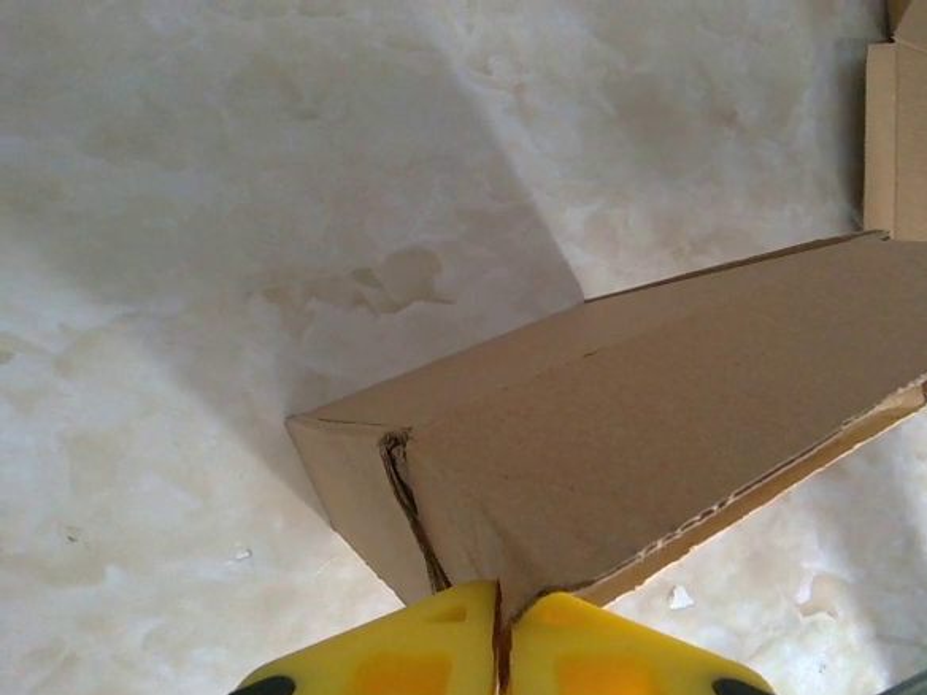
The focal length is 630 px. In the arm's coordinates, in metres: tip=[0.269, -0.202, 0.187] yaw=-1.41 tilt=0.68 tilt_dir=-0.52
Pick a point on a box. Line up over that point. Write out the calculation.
Box: pixel (569, 453)
Spot straight below the gripper: (414, 561)
Gap right in the picture ≈ 0.014 m
Gap up in the picture ≈ 0.024 m
Picture right, in the arm's axes = (cos(yaw), sin(yaw)) = (cos(-1.41), sin(-1.41)) = (0.160, -0.987)
Picture up, in the arm's axes = (-sin(yaw), cos(yaw)) = (0.987, 0.160)
Move = gap right × picture right + gap up × picture up = 0.014 × (0.160, -0.987) + 0.024 × (0.987, 0.160) = (0.026, -0.010) m
Target = tip + move = (0.269, -0.202) + (0.026, -0.010) = (0.295, -0.212) m
Distance to move = √(0.026² + (-0.010)²) = 0.028 m
Lined up before the move (within 0.02 m)? 0.028 ≥ 0.02, so no
